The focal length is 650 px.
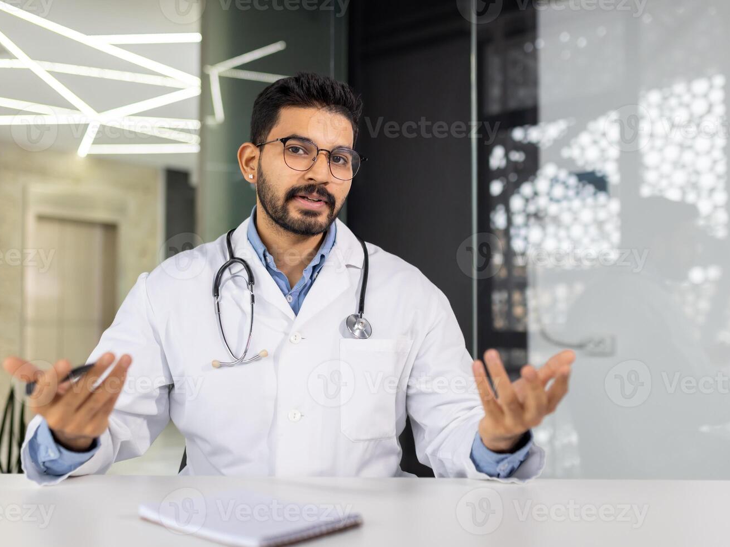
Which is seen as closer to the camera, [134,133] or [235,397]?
[235,397]

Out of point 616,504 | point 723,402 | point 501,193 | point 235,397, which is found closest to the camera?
point 616,504

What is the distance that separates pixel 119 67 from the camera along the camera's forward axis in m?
2.69

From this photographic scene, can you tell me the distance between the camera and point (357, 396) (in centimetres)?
153

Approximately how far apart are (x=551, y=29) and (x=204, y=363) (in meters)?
2.07

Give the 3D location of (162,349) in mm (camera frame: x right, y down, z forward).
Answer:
(-489, 183, 1570)

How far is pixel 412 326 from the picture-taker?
1646mm

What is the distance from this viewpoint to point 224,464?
1.51m

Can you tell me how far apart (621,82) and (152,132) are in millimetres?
1927

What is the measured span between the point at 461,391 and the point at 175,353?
2.25ft

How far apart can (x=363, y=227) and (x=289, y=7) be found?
42.5 inches

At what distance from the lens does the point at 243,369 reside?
150 centimetres

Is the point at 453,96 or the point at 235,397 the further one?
the point at 453,96

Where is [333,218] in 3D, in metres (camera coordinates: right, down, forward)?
(-0.08, -0.15, 1.73)

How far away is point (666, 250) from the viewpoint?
2.45 meters

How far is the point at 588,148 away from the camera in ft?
8.57

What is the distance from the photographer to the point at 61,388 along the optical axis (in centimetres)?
108

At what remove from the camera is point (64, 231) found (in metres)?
4.03

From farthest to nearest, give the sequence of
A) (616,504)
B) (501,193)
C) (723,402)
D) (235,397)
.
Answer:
(501,193) → (723,402) → (235,397) → (616,504)

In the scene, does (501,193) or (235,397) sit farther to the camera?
(501,193)

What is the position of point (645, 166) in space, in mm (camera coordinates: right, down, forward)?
(1095, -417, 2522)

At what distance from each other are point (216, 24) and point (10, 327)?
1551 mm

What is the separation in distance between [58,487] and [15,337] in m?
1.80
